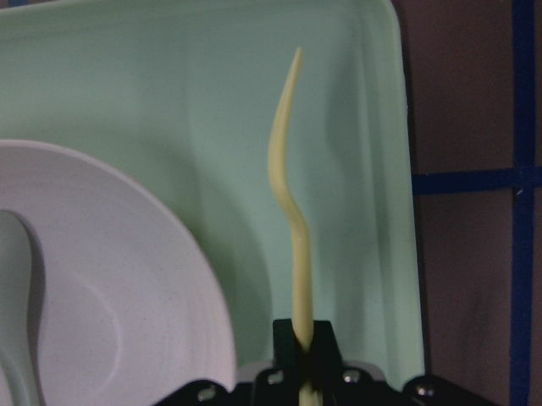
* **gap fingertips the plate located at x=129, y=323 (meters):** 0.09
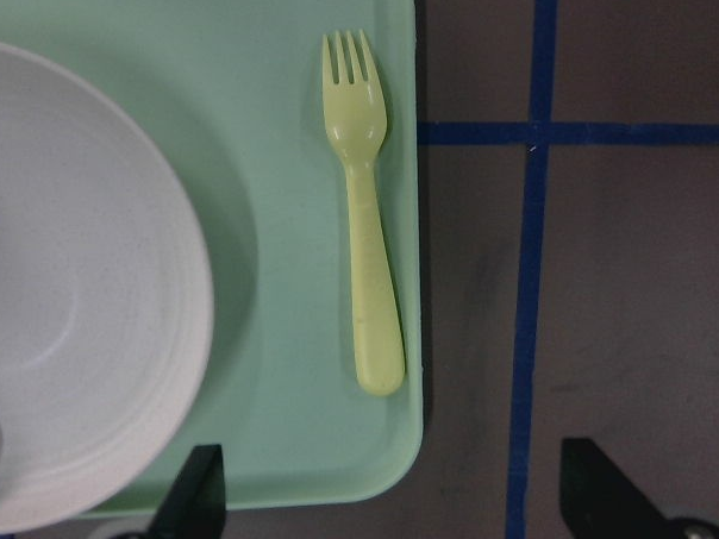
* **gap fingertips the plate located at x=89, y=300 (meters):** 0.15
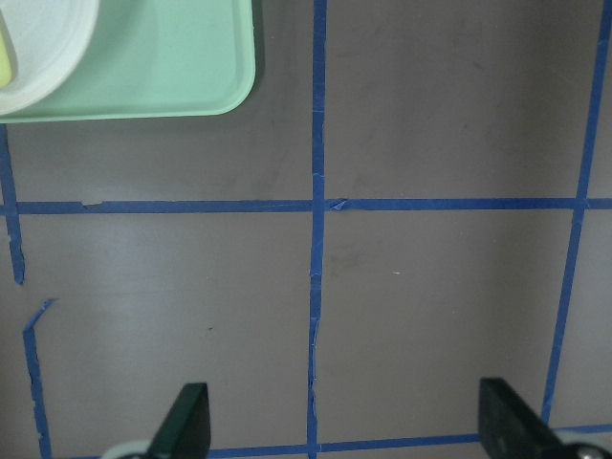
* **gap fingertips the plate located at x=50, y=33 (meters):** 0.32
